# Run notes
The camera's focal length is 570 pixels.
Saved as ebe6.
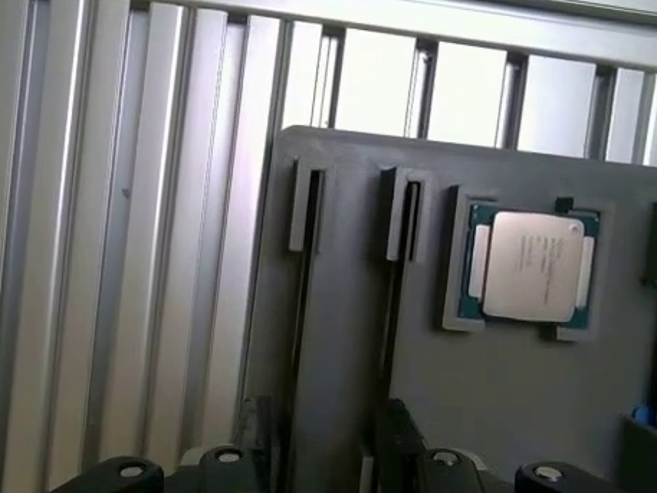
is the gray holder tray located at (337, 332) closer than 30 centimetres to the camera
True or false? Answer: true
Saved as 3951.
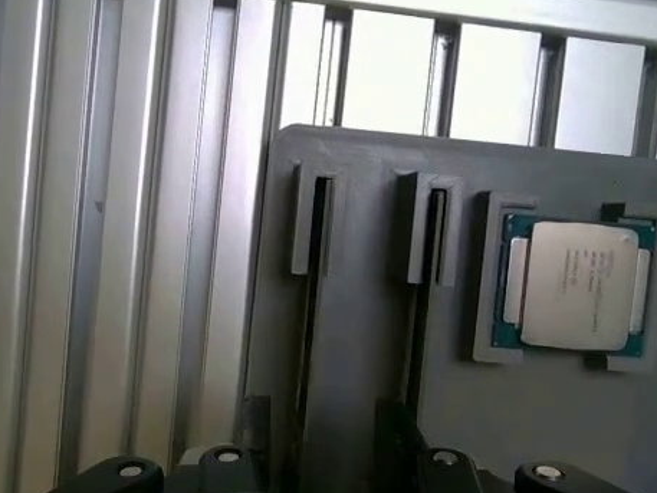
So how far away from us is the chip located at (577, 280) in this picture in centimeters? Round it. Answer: 20 centimetres
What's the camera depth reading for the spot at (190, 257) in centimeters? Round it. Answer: 20 centimetres
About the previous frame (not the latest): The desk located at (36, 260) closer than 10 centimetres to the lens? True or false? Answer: false
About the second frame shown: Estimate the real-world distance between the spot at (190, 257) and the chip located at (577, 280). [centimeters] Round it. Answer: 13 centimetres
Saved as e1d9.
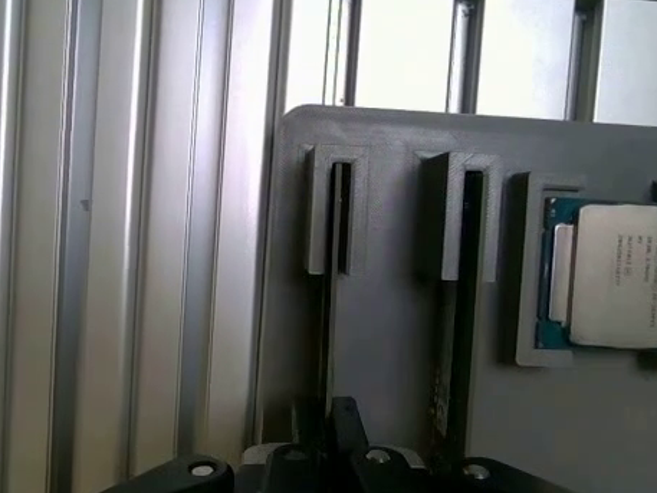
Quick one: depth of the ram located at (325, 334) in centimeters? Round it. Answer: 17 centimetres
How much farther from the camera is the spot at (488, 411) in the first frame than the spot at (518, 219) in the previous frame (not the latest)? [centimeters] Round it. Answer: 5 centimetres
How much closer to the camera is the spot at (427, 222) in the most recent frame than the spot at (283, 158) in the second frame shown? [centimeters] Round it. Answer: 3 centimetres
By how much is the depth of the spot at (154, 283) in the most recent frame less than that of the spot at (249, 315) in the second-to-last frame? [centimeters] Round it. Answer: 3 centimetres
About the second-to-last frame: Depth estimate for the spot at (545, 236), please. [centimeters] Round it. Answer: 19 centimetres
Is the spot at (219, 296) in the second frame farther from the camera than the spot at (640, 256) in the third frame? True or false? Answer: true
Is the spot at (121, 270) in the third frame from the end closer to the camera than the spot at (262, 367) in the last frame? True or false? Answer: false
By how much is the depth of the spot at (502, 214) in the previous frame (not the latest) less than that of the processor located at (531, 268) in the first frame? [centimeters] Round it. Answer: 3 centimetres
